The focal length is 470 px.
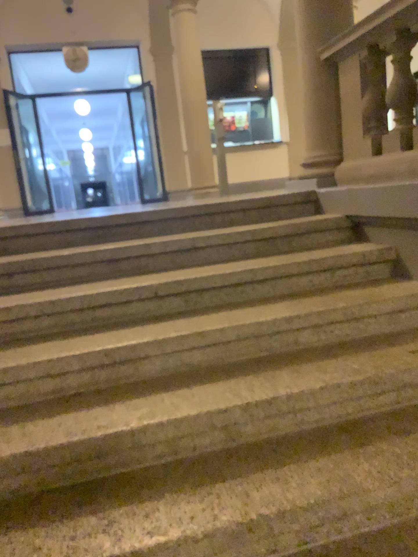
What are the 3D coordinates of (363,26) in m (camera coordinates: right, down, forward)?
(0.84, -1.33, 2.52)

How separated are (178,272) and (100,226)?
0.66 m

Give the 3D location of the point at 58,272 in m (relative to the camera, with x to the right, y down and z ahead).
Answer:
(-0.73, 0.00, 2.27)

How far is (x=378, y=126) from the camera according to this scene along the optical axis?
2.66 m

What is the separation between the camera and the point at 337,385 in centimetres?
160

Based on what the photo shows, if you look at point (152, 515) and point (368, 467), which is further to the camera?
point (368, 467)

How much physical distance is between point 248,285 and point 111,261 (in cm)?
71

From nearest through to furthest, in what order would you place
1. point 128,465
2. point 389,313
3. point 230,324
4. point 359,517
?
point 359,517, point 128,465, point 230,324, point 389,313

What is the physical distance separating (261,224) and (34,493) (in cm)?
175

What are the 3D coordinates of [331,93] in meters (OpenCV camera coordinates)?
(0.83, -1.21, 3.17)

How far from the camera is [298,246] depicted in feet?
8.20

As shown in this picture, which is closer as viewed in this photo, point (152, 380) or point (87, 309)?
point (152, 380)

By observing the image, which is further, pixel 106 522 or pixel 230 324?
pixel 230 324

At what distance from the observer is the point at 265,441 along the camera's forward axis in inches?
59.6

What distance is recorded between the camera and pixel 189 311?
207 cm

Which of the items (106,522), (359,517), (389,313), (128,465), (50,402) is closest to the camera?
(106,522)

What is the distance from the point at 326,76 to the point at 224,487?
2.77 metres

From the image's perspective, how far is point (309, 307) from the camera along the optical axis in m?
1.93

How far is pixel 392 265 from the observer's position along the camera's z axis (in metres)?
2.30

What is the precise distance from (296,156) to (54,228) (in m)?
1.77

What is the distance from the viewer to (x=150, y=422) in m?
1.45

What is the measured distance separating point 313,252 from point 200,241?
60 cm

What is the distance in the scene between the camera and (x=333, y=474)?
1.33 m
